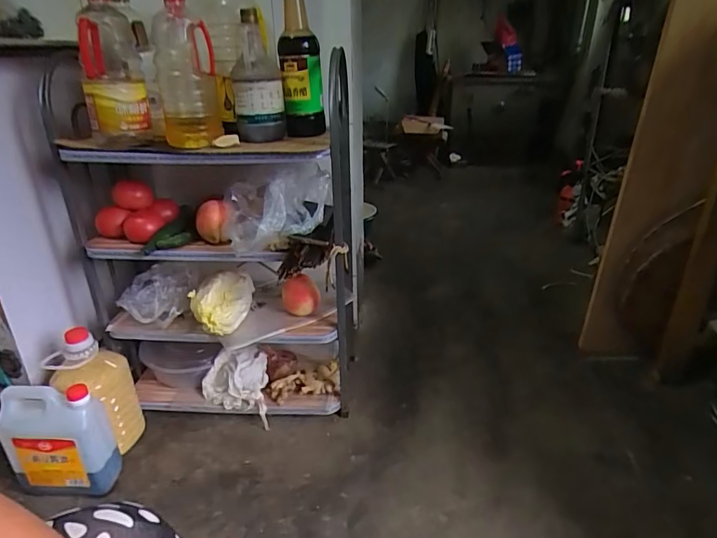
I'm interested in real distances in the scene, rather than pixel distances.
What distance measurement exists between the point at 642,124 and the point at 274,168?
0.714 m

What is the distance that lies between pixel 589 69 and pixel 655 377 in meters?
1.963

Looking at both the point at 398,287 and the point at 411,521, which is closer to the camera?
the point at 411,521

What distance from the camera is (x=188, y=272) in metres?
0.978

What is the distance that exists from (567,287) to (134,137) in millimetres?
1237

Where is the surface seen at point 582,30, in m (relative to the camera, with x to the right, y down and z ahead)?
(1.096, -1.169, 2.300)

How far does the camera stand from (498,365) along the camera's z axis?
42.92 inches

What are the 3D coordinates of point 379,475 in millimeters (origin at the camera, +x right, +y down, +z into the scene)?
(39, 390, 884)

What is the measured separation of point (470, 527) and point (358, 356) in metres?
0.495

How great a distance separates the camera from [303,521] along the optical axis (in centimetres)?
80.1

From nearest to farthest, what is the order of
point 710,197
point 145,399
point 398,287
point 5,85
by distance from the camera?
1. point 5,85
2. point 710,197
3. point 145,399
4. point 398,287

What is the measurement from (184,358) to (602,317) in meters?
0.973

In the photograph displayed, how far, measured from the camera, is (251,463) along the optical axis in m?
0.910

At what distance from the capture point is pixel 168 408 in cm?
100.1

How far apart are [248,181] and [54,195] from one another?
0.394 meters

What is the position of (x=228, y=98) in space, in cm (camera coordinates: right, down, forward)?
(-24.4, -32.1, 88.1)

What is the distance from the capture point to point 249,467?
901 mm

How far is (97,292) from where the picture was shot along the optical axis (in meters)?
0.959

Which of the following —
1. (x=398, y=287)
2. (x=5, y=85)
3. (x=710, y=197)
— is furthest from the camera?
(x=398, y=287)

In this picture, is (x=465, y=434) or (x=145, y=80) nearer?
(x=145, y=80)

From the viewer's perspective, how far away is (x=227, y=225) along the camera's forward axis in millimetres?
857

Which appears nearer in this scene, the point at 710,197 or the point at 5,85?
the point at 5,85

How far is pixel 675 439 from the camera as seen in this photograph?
911 millimetres
